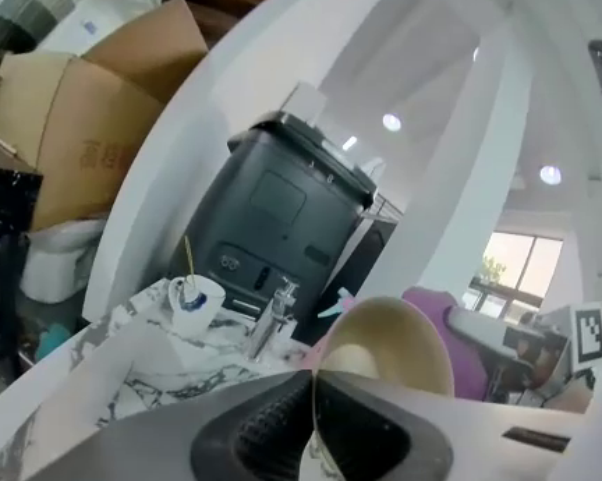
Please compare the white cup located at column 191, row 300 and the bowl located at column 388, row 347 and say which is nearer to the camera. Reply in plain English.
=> Pretty sure it's the bowl.
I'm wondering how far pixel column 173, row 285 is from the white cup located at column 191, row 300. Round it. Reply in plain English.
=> The distance is about 7 centimetres.
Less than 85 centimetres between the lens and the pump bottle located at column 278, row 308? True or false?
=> True.
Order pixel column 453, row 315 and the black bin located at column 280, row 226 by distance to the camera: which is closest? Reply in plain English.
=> Pixel column 453, row 315, I think.
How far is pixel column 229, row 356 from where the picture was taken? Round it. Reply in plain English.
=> That's 34 centimetres.
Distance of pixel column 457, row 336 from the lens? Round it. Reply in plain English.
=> It's about 15 centimetres away.
